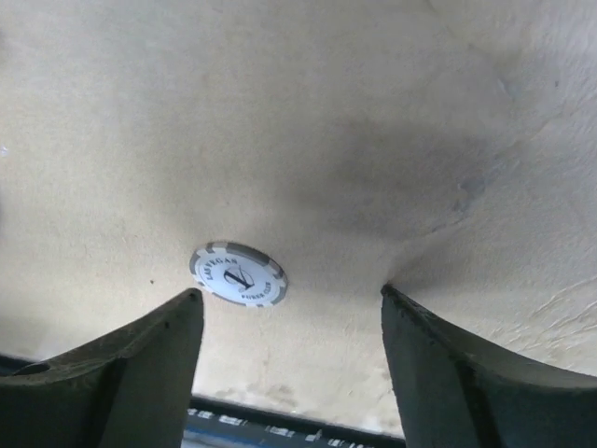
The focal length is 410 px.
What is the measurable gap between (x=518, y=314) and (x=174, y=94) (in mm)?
133

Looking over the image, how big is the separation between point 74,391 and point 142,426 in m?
0.033

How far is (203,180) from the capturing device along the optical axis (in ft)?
0.413

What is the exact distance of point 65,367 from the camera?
7.4 centimetres

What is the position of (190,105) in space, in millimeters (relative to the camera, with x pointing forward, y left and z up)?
(105, 28, 31)

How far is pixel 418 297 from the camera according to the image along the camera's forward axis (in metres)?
0.147

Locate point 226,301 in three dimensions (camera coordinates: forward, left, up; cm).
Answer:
(18.3, 3.3, -3.5)

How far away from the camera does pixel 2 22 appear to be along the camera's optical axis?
9.9cm

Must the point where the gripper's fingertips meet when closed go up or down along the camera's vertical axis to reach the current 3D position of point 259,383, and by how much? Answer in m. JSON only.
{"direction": "down", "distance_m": 0.074}

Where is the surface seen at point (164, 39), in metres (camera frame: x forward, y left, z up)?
(0.093, 0.031, 0.042)

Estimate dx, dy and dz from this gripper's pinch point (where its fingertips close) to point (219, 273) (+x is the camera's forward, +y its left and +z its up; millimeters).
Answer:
(17, 30, 8)

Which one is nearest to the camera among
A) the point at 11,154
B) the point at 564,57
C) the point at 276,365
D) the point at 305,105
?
the point at 564,57

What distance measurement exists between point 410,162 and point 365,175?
13 mm

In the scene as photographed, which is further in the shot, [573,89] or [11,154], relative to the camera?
[11,154]

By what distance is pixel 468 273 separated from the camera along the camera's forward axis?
13.1 centimetres

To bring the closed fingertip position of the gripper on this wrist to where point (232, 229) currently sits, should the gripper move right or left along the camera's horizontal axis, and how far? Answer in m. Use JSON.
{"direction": "left", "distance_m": 0.021}

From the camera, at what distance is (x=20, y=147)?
0.133 meters

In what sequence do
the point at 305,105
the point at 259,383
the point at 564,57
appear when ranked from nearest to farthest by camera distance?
the point at 564,57
the point at 305,105
the point at 259,383

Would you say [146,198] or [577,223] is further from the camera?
[146,198]

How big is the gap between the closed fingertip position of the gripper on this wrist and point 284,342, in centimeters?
6.3

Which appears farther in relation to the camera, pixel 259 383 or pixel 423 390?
pixel 259 383

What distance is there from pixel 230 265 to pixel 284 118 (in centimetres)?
7.4

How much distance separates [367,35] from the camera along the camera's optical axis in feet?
0.271

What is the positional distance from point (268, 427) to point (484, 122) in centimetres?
31.6

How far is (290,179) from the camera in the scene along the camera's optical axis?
117 mm

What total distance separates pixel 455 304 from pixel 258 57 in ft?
0.355

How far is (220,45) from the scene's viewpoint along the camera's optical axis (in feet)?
0.299
